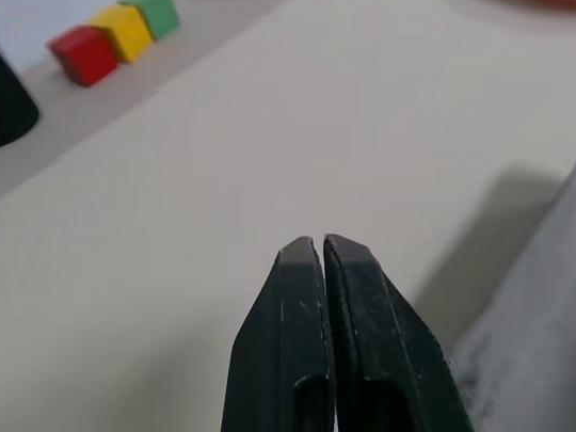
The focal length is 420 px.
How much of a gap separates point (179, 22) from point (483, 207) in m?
0.379

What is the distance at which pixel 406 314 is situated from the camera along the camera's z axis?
6.9cm

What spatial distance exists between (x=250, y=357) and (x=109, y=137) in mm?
322

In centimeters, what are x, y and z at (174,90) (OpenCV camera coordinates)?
(-9.9, -11.0, 36.3)

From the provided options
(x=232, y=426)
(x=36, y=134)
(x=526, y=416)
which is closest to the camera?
(x=232, y=426)

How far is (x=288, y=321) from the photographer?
2.59 inches

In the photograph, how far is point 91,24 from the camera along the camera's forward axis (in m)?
0.397

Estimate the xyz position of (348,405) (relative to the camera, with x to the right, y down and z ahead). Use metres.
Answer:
(0.009, 0.028, 0.062)

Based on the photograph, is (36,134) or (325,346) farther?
(36,134)

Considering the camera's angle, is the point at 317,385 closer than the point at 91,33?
Yes

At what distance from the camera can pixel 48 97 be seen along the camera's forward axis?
0.410m

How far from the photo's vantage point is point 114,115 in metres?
0.358

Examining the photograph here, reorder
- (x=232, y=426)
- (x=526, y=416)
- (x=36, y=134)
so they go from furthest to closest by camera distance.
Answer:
(x=36, y=134) > (x=526, y=416) > (x=232, y=426)

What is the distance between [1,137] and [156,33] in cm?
18.1

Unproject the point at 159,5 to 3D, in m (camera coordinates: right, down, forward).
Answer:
(-0.132, -0.216, 0.422)

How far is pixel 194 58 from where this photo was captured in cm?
39.2

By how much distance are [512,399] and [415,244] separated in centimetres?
7.9

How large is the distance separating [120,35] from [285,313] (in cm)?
41.7

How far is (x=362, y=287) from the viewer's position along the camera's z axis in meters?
0.072

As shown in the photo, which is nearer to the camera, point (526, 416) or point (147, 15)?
point (526, 416)

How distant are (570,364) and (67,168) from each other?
13.31 inches

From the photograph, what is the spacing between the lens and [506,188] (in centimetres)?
21.9

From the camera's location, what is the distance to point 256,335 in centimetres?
6.6
